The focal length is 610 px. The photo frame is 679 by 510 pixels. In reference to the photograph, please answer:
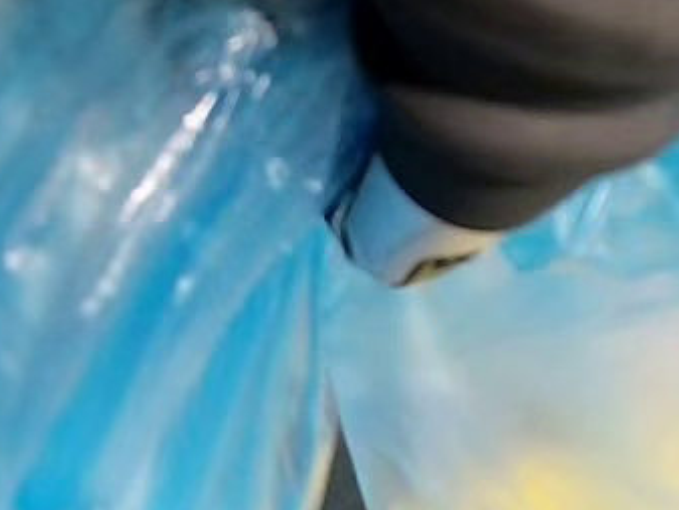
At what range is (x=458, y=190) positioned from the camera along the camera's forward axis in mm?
69

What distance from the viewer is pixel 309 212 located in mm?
87

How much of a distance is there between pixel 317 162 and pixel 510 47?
37mm

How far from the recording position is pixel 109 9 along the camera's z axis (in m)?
0.07

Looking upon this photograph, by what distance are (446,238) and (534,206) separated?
1.3 cm

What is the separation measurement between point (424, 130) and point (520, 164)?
10mm

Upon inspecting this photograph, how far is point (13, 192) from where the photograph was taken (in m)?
0.08

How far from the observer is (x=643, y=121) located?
0.188 ft

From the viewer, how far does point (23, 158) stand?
0.250 ft

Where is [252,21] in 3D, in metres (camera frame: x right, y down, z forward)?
(-0.010, -0.027, 0.069)

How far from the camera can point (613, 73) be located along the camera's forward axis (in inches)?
1.95

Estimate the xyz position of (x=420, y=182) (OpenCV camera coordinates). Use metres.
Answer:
(0.009, -0.009, 0.071)

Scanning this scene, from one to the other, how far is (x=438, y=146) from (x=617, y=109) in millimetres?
16

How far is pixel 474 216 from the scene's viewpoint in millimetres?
75

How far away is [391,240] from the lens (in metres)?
0.09

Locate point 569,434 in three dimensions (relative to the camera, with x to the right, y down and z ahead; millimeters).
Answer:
(73, 57, 203)
